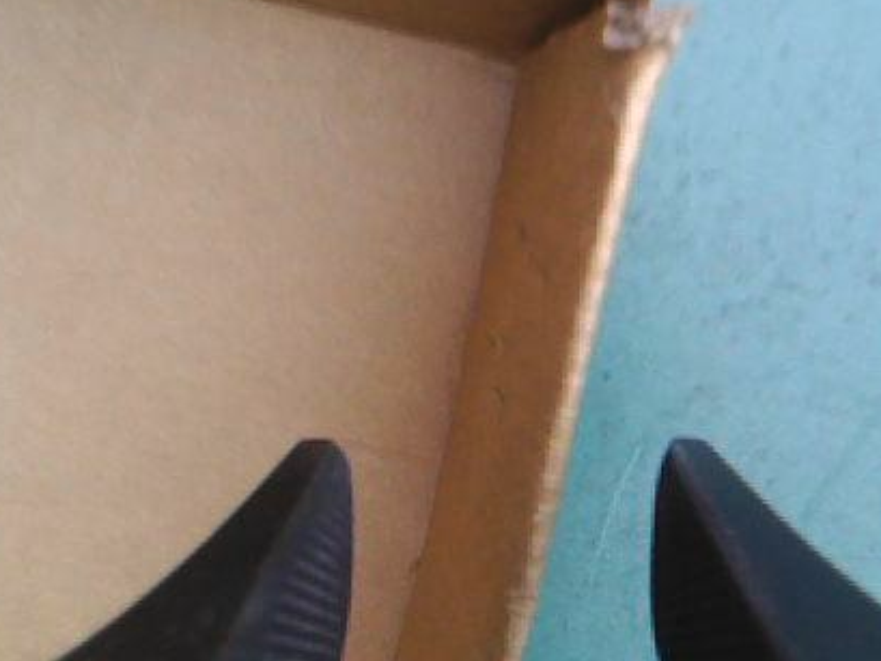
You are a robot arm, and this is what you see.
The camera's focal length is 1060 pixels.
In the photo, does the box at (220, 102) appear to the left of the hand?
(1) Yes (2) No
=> (1)
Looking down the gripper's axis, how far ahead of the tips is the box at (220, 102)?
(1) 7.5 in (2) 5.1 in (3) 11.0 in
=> (2)
